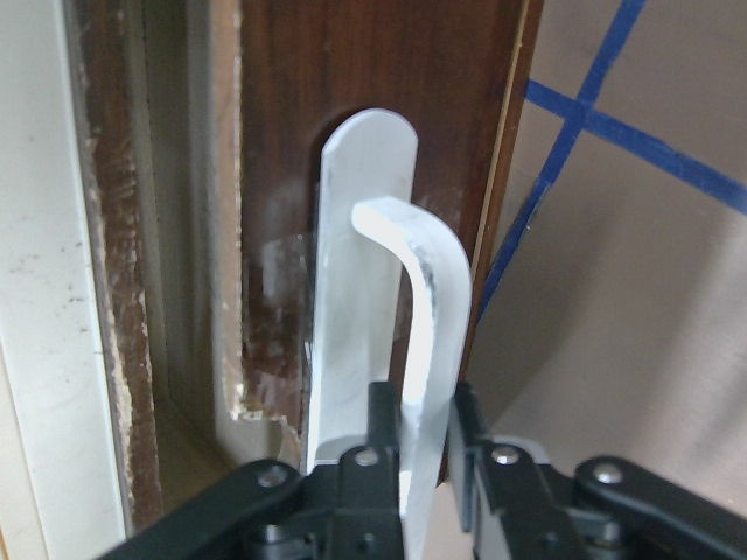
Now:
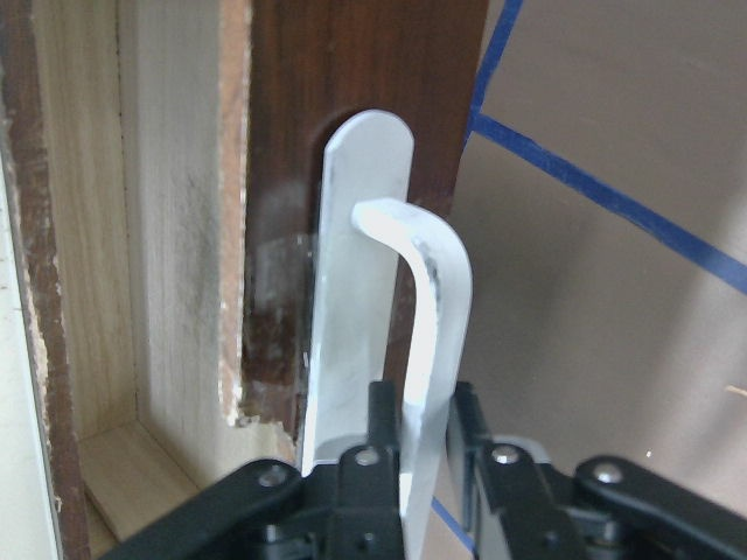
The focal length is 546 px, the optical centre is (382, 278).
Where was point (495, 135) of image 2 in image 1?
[611, 137]
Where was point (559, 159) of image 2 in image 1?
[694, 165]
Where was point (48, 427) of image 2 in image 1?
[130, 479]
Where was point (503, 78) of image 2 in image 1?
[625, 71]
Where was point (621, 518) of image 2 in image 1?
on the gripper
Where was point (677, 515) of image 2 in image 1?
on the gripper
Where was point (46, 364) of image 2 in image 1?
[129, 412]
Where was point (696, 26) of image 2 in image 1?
out of view
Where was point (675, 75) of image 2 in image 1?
out of view
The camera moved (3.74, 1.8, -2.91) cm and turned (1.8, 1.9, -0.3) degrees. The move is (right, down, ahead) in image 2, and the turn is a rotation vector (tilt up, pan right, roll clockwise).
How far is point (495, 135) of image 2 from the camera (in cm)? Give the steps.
In image 1: (611, 137)
Lens distortion: small
Without the rotation = (611, 137) rotated by (-1.8, -1.9, 0.3) degrees = (589, 158)
Parallax in x = 589 − 495 = 94 px
Pixels from centre = 589 − 382 = 207 px
Depth = (focal length × move right − pixels from centre × move ahead) ÷ parallax = (546 × 3.74 − 207 × (-2.91)) ÷ 94 = (2042.04 − (-602.37)) ÷ 94 = 2644.41 ÷ 94 = 28.1 cm
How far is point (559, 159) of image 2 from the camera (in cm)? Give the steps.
In image 1: (694, 165)
Lens distortion: small
Without the rotation = (694, 165) rotated by (-1.8, -1.9, 0.3) degrees = (669, 186)
Parallax in x = 669 − 559 = 110 px
Pixels from centre = 669 − 382 = 287 px
Depth = (focal length × move right − pixels from centre × move ahead) ÷ parallax = (546 × 3.74 − 287 × (-2.91)) ÷ 110 = (2042.04 − (-835.17)) ÷ 110 = 2877.21 ÷ 110 = 26.2 cm
